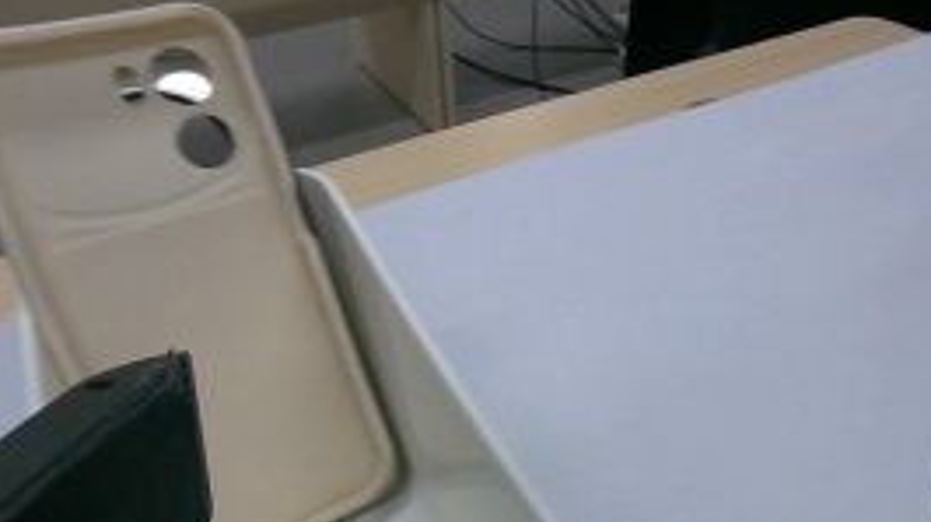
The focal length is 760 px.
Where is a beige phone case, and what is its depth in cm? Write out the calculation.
Location: (176, 289)
Edge pixels: (32, 332), (308, 231)
Size in pixels = sqrt((308 - 32)^2 + (332 - 231)^2) = 294 px
Physical size ≈ 8.6 cm
Depth = focal length * physical size / size in pixels = 760 * 8.6 / 294 = 22.2 cm
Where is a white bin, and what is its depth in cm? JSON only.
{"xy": [474, 429], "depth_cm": 17.5}
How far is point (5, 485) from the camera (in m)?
0.06
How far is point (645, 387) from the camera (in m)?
0.31
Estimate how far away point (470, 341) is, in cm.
33.4
